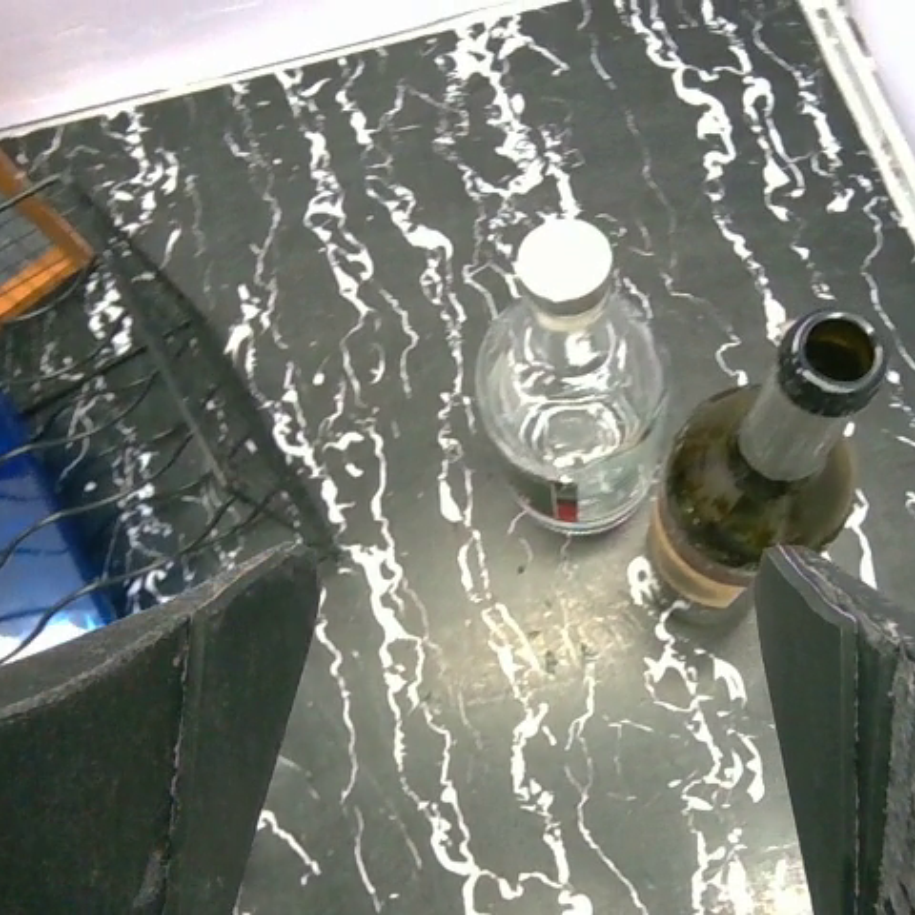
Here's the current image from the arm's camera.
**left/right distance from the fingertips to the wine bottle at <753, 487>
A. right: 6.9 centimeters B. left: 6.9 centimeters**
A

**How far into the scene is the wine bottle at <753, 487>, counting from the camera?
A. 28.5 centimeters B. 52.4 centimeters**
A

